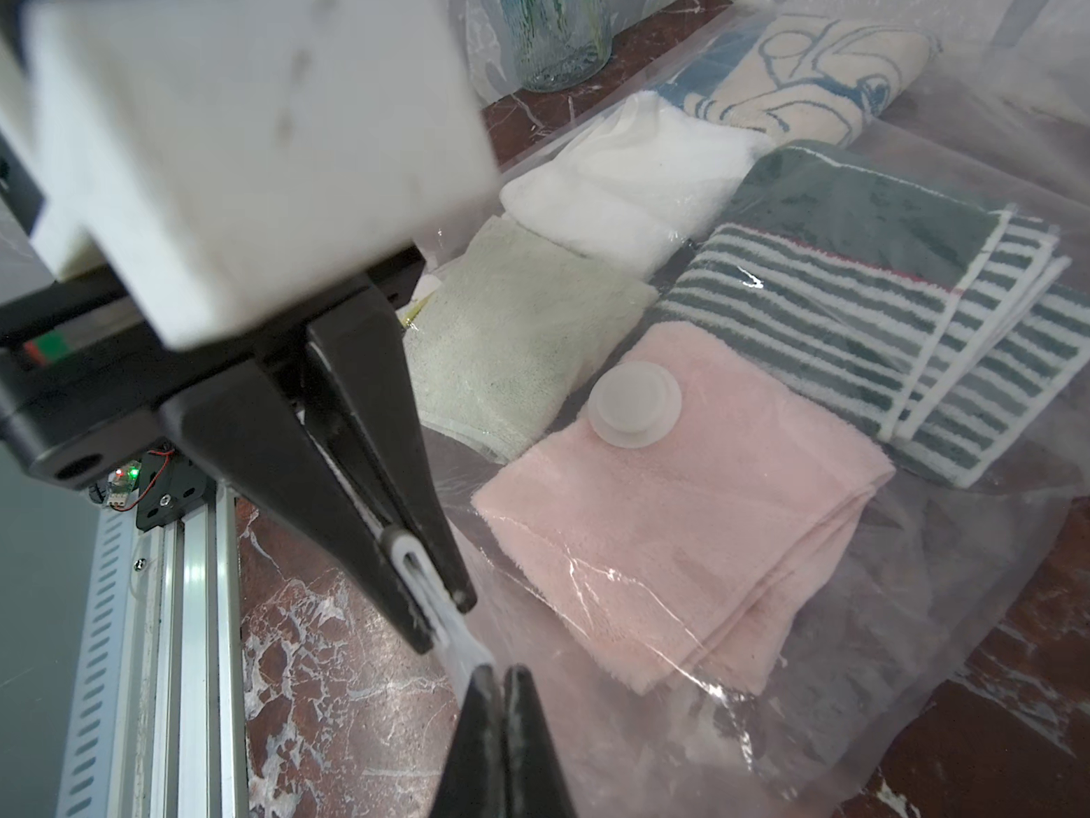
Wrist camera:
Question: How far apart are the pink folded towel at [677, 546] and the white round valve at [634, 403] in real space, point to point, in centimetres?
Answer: 8.1 cm

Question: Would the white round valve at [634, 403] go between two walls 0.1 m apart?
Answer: Yes

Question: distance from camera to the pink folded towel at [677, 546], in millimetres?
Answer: 236 mm

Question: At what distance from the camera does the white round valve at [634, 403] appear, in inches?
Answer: 11.0 in

